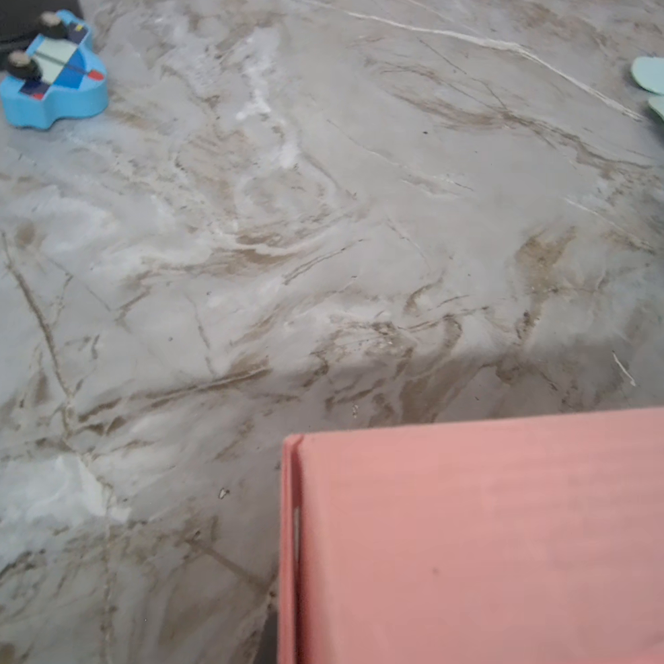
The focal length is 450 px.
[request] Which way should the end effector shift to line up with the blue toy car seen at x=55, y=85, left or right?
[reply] Left, as far as I can tell.
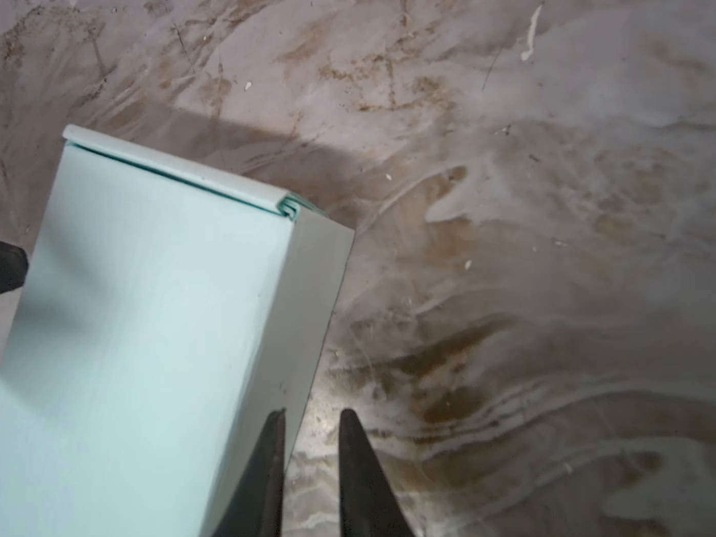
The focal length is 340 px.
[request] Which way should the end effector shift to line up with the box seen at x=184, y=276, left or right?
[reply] Left, as far as I can tell.
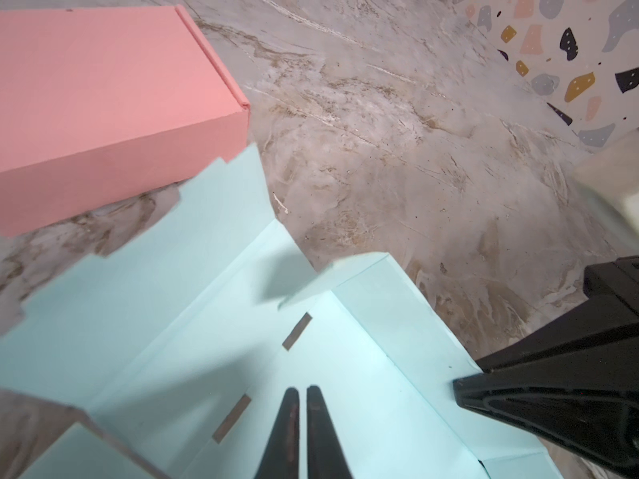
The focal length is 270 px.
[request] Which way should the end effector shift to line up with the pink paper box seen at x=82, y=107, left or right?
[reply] Left, as far as I can tell.
